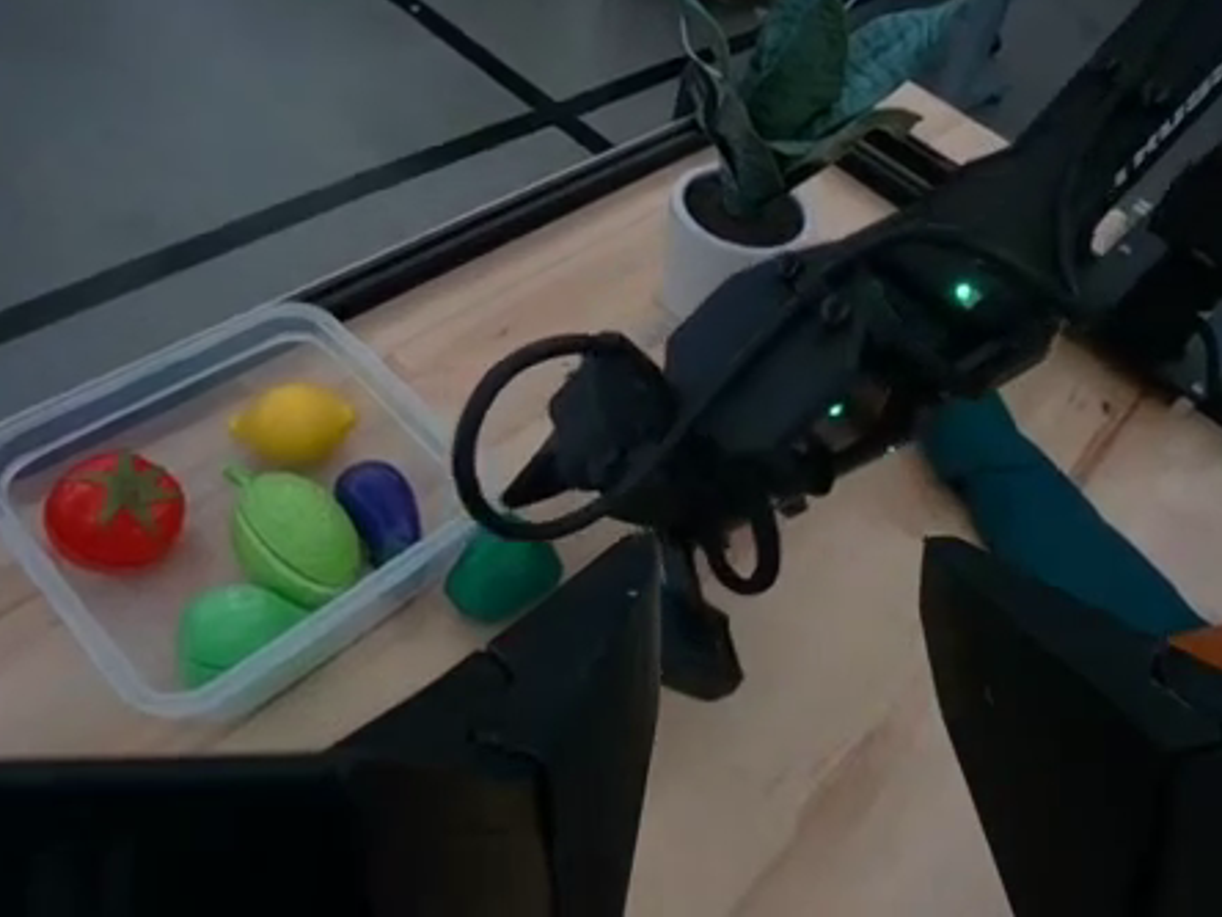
> Measure the width of the yellow lemon from the image.
1. 118mm 2. 73mm 3. 190mm 4. 45mm
4.
> Which of the yellow lemon and the white pot is at the greater distance from the camera?
1. the yellow lemon 2. the white pot
2.
> Given the red tomato and the spiky green plant, return the one farther from the camera.
1. the red tomato 2. the spiky green plant
2.
